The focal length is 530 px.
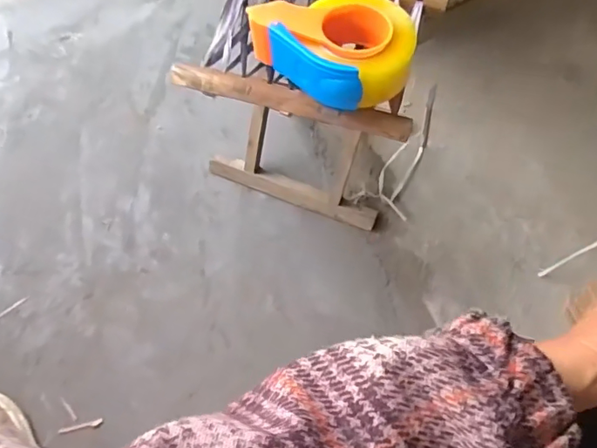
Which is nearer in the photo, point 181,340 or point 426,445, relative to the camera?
point 426,445

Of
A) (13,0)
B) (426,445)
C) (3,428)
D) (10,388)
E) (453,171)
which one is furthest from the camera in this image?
(13,0)

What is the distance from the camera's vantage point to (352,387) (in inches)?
9.52

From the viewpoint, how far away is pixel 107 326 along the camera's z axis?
30.98 inches

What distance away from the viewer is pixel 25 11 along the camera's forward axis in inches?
39.13

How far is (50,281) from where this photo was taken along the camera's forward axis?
79.5cm

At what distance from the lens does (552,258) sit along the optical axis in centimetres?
80.2

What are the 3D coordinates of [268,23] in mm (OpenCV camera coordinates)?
(-31, -213, 571)

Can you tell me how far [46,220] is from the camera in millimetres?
836

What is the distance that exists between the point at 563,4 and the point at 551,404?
952 millimetres

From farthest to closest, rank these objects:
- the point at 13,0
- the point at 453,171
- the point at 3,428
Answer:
1. the point at 13,0
2. the point at 453,171
3. the point at 3,428

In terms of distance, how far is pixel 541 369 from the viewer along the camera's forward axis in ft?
0.81

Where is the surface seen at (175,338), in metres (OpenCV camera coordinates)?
(-0.170, 0.161, 0.742)

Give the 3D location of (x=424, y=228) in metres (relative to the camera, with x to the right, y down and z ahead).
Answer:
(0.198, 0.008, 0.816)

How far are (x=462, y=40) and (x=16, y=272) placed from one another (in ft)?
2.73

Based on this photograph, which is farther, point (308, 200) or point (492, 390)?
point (308, 200)

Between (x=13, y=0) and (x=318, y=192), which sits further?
(x=13, y=0)

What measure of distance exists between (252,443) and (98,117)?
80.9cm

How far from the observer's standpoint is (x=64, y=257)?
809 mm

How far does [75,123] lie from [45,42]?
15.9cm

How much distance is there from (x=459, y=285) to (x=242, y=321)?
32.5 cm

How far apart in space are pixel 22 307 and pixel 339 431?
2.279 feet

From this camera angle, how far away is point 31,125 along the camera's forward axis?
0.92 m
